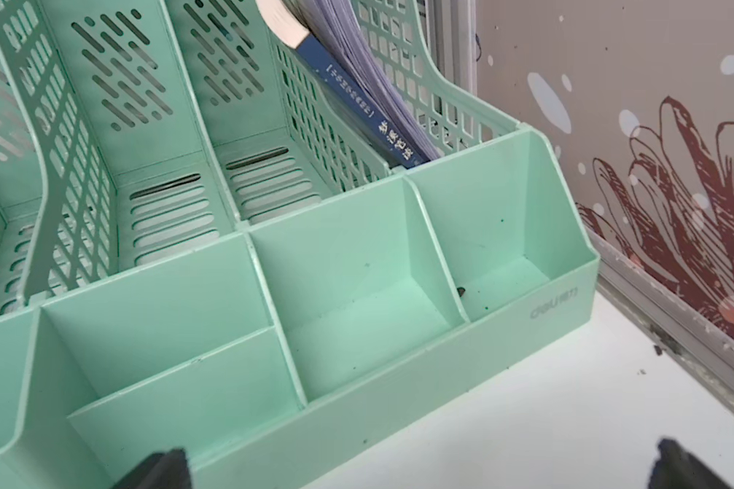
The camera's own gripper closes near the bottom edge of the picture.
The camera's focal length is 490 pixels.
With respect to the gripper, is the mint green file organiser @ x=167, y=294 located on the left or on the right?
It's left for the mint green file organiser @ x=167, y=294.
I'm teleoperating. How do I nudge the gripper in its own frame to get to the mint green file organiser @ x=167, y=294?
The TCP reaches the mint green file organiser @ x=167, y=294 after a tool-frame translation of 10.9 centimetres to the left, 4.3 centimetres down and 11.0 centimetres forward.
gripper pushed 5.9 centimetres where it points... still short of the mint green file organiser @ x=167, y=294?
Yes
